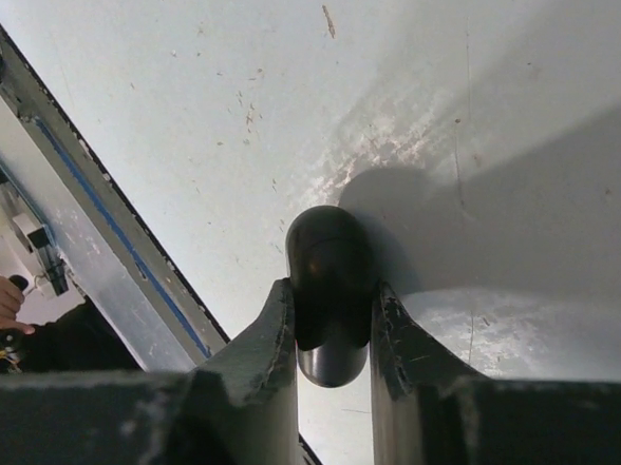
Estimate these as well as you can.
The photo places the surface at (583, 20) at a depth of 7 cm.
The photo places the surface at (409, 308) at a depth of 15 cm.
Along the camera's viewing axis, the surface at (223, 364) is 8 cm out.
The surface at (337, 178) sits 14 cm from the camera.
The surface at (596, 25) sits 7 cm from the camera.
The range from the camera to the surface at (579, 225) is 9 cm.
